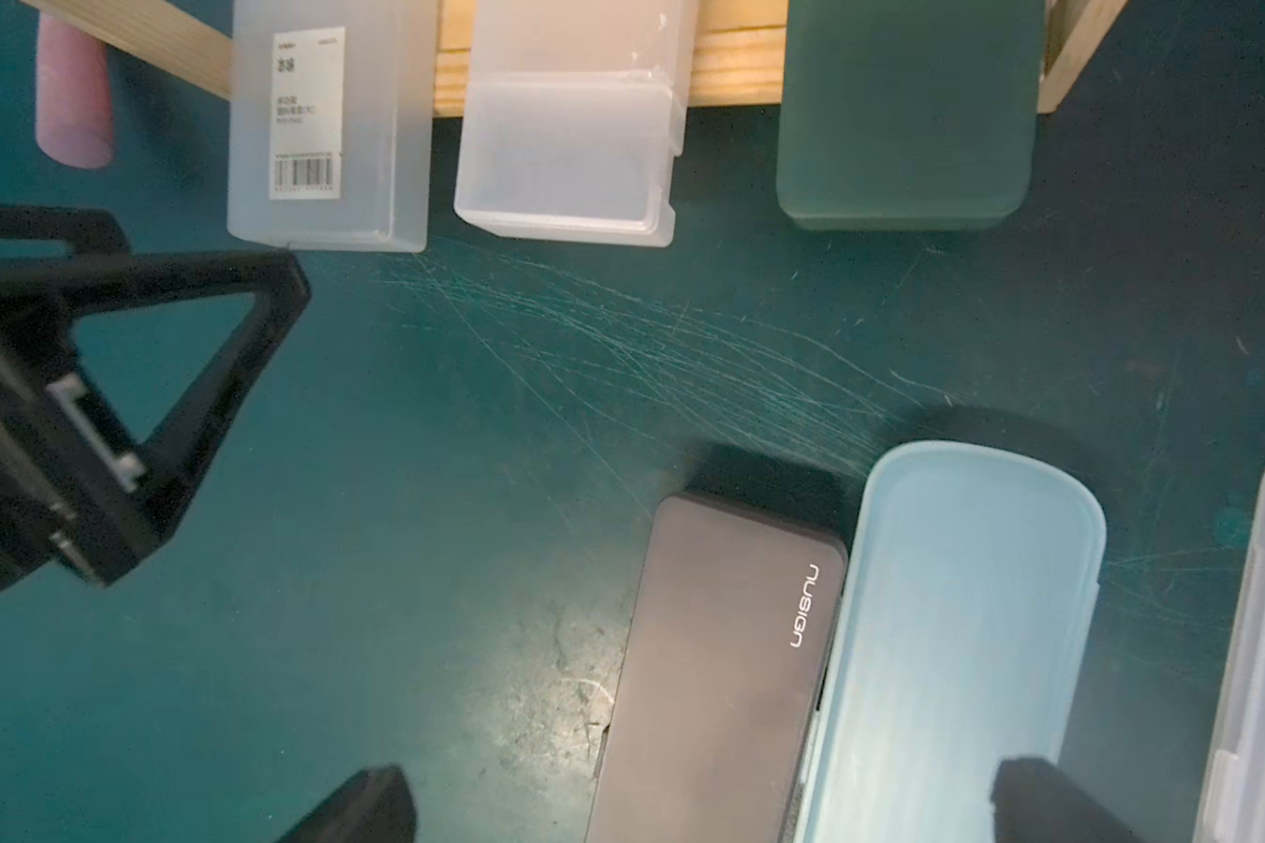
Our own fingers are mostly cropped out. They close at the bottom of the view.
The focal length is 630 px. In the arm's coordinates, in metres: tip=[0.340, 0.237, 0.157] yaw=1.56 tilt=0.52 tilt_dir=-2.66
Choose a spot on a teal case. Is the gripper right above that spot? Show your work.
Teal case: at (967, 602)
Where the gripper would land: (786, 614)
Offset right in the picture ≈ 0.058 m
Offset up in the picture ≈ 0.006 m
Picture right, in the arm's axes = (cos(yaw), sin(yaw)) = (cos(1.56), sin(1.56)) = (0.011, 1.000)
Picture up, in the arm's axes = (-sin(yaw), cos(yaw)) = (-1.000, 0.011)
Move = offset right · picture right + offset up · picture up = 0.058 · (0.011, 1.000) + 0.006 · (-1.000, 0.011) = (-0.005, 0.058) m
Target = tip + move = (0.340, 0.237) + (-0.005, 0.058) = (0.335, 0.295) m
Length of the move = √((-0.005)² + 0.058²) = 0.058 m
Lined up (within 0.02 m)? 0.058 ≥ 0.02, so no
